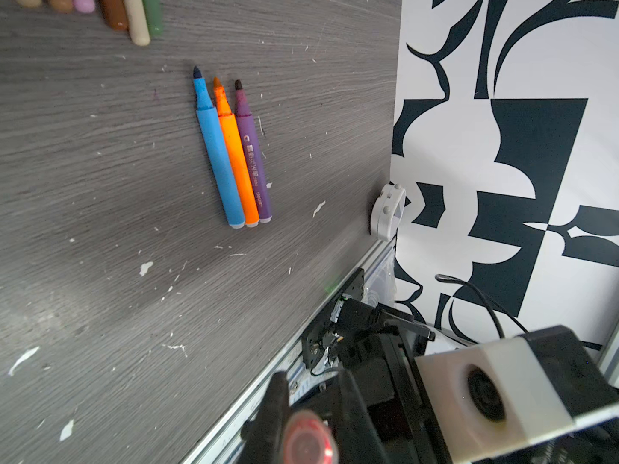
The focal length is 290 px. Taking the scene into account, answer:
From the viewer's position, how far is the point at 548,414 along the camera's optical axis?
0.103 metres

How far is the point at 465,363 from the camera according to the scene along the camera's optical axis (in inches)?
5.34

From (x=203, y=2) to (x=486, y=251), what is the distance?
0.660m

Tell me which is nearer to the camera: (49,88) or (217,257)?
(49,88)

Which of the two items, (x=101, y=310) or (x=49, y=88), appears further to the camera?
(x=101, y=310)

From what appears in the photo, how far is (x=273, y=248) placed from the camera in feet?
1.089

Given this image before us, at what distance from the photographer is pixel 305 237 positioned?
38.4 centimetres

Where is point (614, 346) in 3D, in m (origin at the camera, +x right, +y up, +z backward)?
(0.572, -0.202, -0.546)

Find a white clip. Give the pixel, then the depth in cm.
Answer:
(388, 212), 52.6 cm

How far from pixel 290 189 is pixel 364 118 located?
20.6cm

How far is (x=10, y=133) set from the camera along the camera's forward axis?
0.138 meters

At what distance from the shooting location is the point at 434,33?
534 millimetres

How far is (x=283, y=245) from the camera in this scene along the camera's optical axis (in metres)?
0.347

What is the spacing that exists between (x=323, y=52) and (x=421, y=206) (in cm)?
44.3

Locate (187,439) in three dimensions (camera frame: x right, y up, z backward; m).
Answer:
(-0.119, -0.188, -0.282)

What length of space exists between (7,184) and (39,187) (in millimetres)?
12

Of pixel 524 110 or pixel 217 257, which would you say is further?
pixel 524 110

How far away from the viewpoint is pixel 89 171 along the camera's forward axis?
0.168 meters
